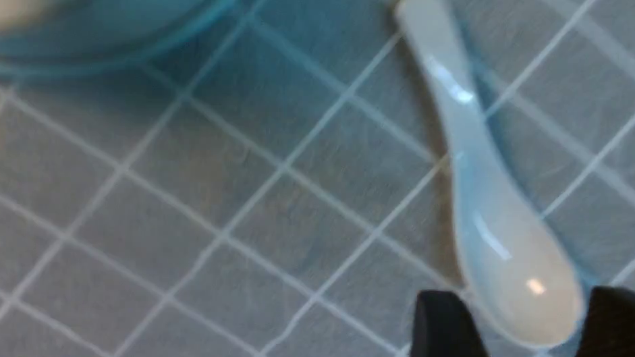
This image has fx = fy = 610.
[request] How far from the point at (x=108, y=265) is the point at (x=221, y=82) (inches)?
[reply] 3.4 inches
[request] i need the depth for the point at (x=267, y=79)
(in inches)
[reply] 8.8 inches
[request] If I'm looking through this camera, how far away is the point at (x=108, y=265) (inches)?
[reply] 9.6 inches
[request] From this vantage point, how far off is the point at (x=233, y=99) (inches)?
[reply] 8.8 inches
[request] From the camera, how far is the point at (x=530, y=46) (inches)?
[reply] 9.0 inches
